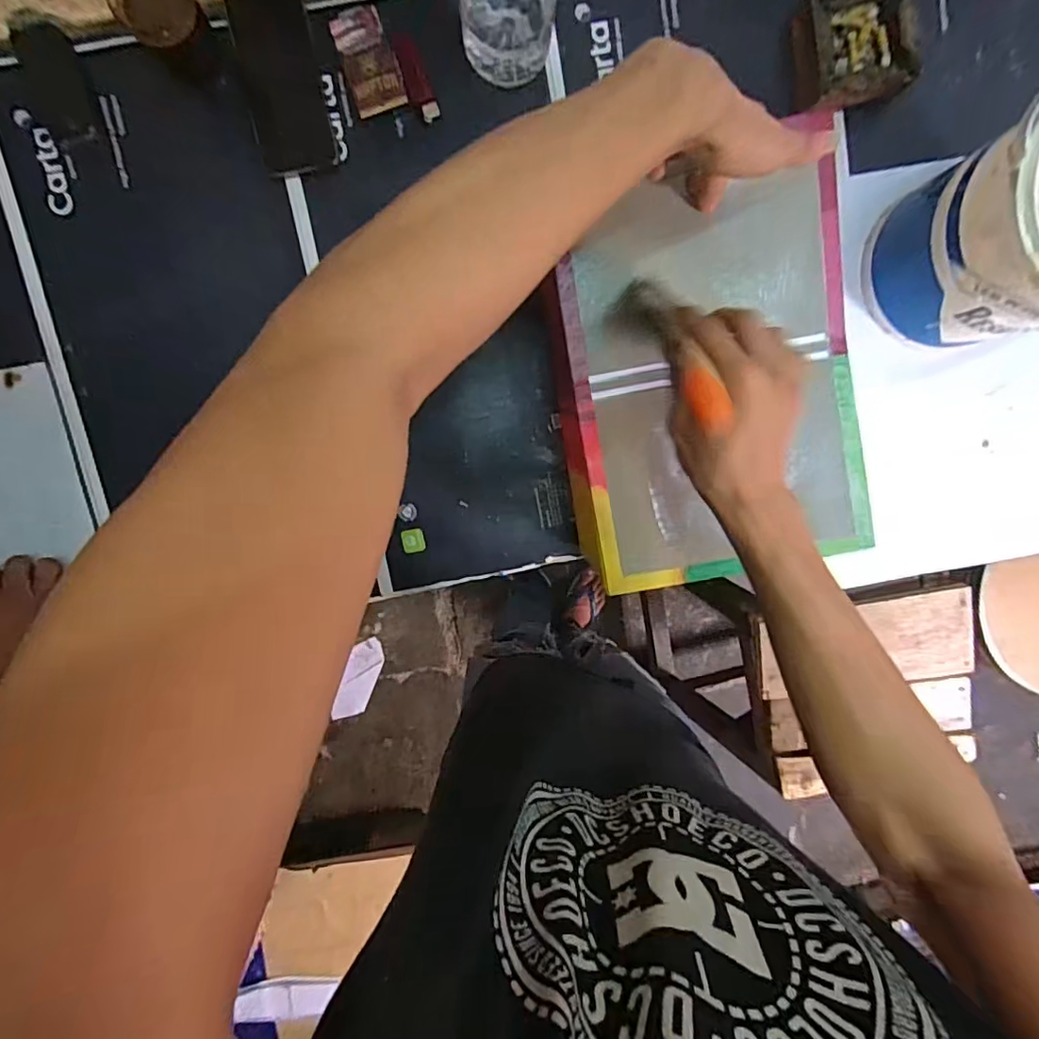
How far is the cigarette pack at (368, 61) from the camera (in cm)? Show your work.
Endpoints: (350, 8), (385, 113)
Real span ≈ 11.2 cm
Apparent span = √((385 - 350)² + (113 - 8)²) = 111 px
Focal length ≈ 530 px
Depth = focal length · real span / apparent span = 530 · 11.2 / 111 = 53.5 cm
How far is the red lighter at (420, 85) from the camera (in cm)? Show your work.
Endpoints: (398, 35), (432, 123)
Real span ≈ 9.6 cm
Apparent span = √((432 - 398)² + (123 - 35)²) = 94 px
Depth = focal length · real span / apparent span = 530 · 9.6 / 94 = 54.1 cm
